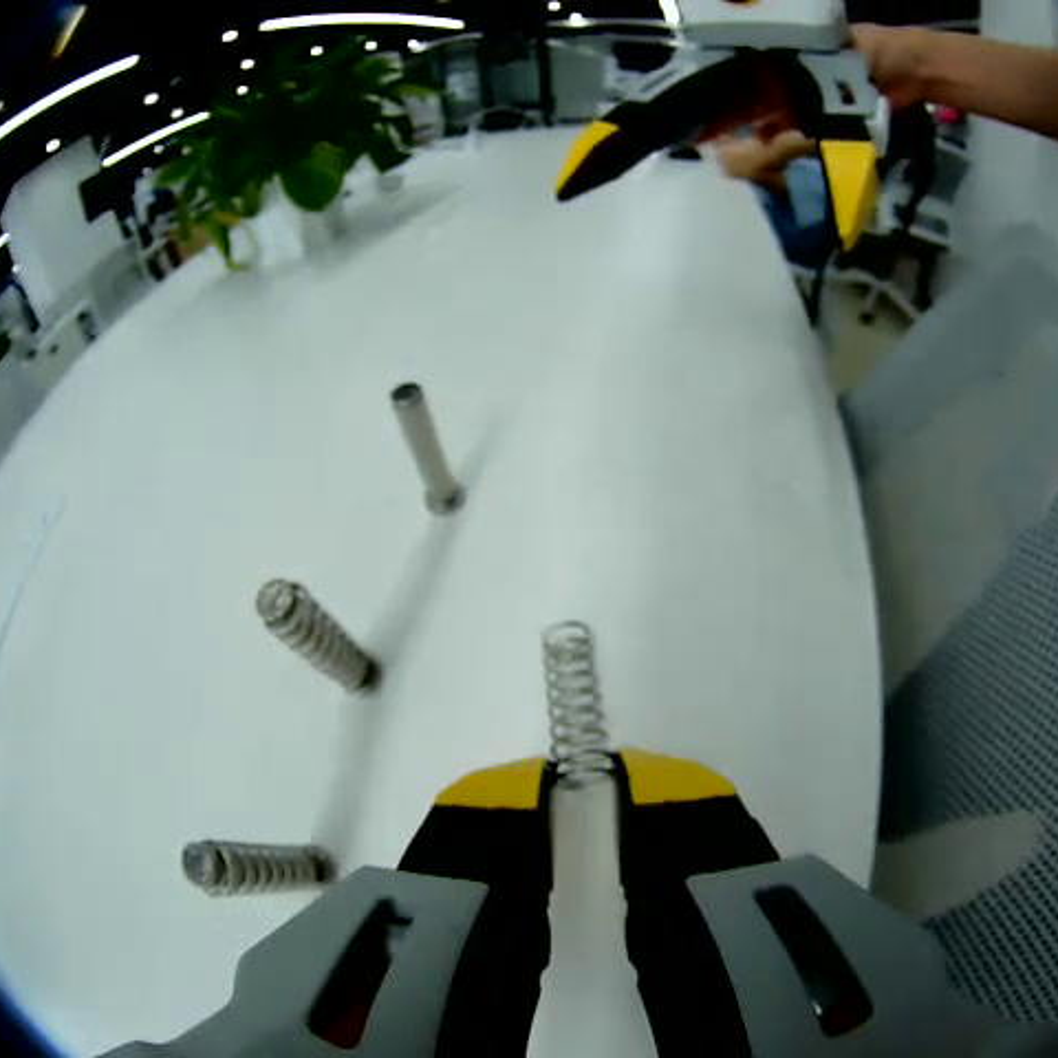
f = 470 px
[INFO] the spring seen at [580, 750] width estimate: 1.6 centimetres.
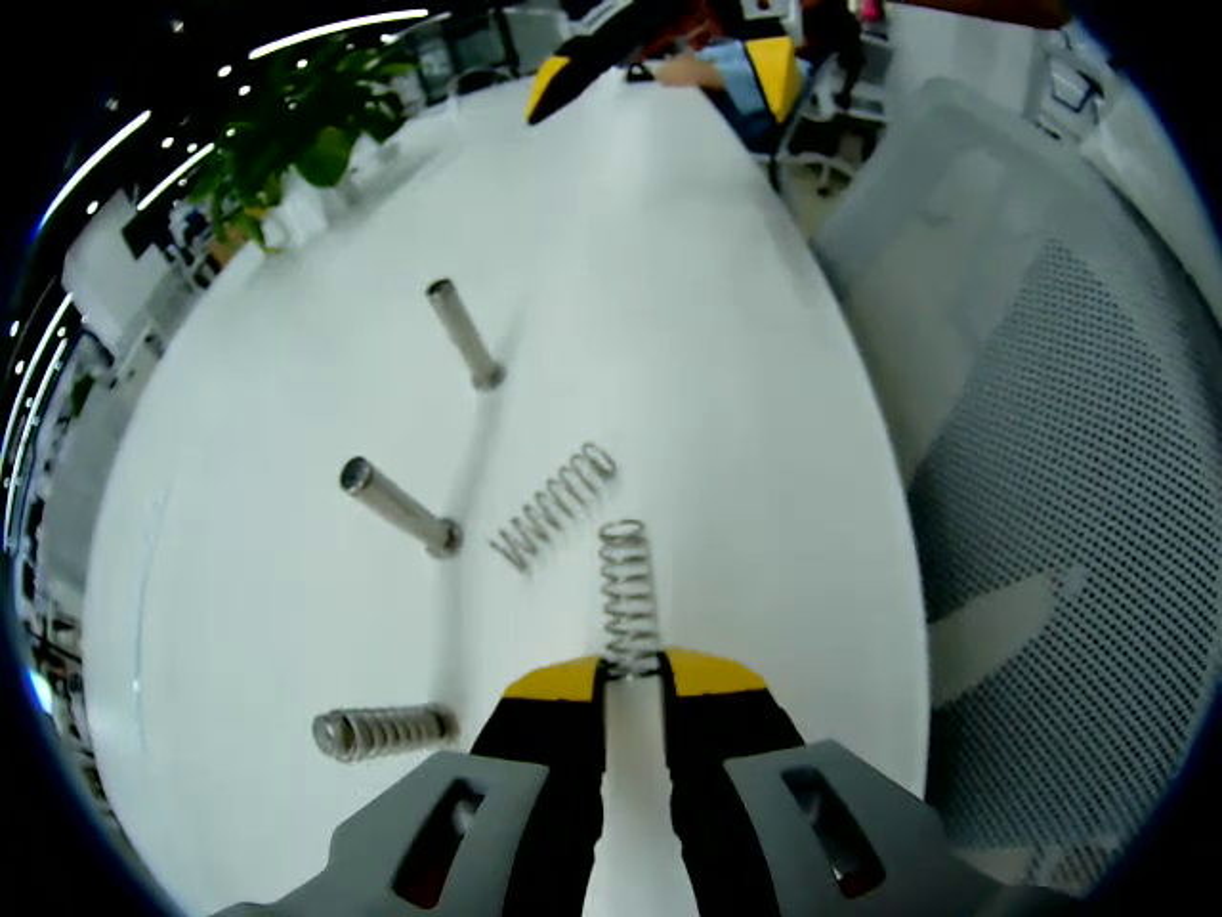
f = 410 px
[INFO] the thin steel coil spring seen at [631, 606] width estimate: 1.6 centimetres.
